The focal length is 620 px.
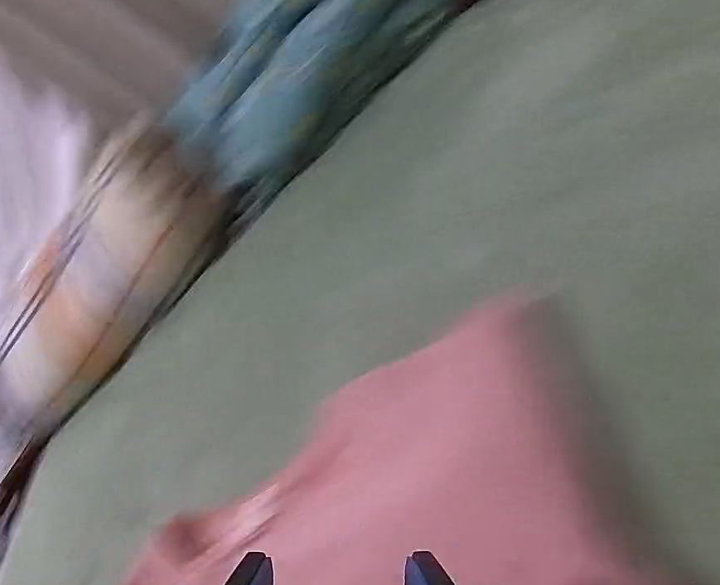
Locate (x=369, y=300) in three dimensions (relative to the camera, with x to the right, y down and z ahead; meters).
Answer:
(0.008, 0.006, 0.484)

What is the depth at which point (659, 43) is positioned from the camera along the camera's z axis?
17.36 inches

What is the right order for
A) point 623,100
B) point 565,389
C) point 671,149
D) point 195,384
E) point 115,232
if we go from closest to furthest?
point 565,389, point 671,149, point 623,100, point 195,384, point 115,232

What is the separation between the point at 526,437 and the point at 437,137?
48.6 centimetres

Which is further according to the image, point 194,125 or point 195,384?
point 194,125

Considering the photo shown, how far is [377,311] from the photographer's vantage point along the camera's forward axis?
46.1 centimetres

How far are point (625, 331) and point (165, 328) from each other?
2.986 feet

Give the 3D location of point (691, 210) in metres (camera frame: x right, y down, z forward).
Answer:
(0.168, -0.050, 0.286)

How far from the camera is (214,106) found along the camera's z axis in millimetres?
1194

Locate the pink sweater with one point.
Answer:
(422,467)

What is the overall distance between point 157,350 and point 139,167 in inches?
15.50

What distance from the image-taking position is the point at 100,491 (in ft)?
2.31

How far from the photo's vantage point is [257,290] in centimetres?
75.7

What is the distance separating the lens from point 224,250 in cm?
114.9

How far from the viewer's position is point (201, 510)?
0.45 m

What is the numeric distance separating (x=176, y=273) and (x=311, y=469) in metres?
0.89

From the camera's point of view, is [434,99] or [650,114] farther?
[434,99]

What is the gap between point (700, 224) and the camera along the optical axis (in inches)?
10.77
